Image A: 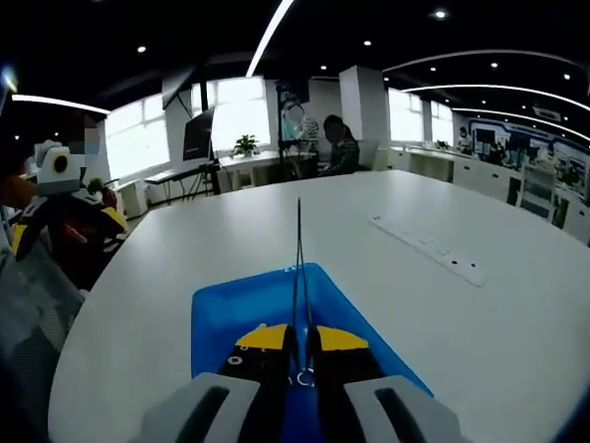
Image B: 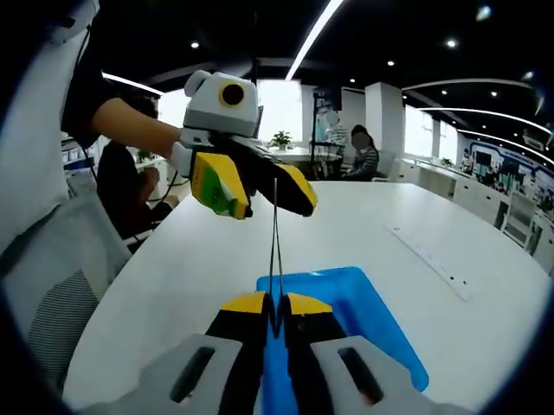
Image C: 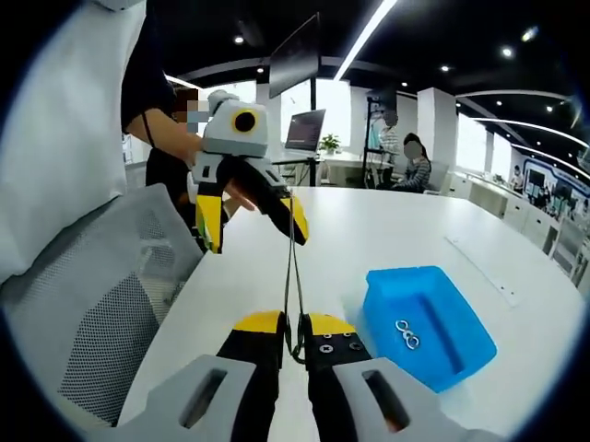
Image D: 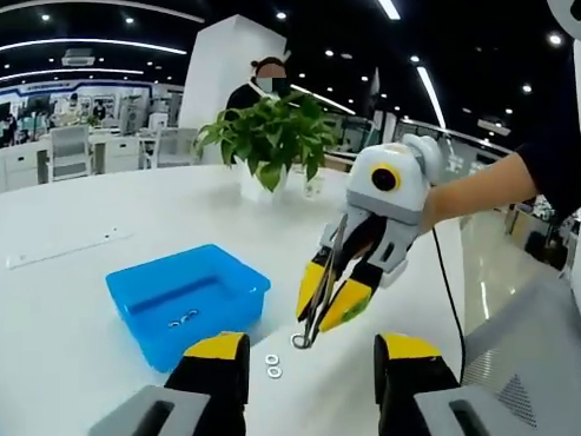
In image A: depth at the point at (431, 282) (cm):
21.8
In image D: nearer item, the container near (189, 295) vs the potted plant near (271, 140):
container
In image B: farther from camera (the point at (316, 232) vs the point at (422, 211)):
point at (422, 211)
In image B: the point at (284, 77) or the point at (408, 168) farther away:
point at (284, 77)
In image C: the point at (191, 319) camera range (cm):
20.2
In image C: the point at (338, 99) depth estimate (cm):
374.0
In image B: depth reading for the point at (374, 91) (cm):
316.2
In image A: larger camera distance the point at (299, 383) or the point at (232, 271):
point at (232, 271)
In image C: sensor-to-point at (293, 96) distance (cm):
375.9
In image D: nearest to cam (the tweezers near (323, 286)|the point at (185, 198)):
tweezers near (323, 286)
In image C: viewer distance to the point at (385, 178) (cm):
233.9
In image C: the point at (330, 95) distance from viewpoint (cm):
370.3
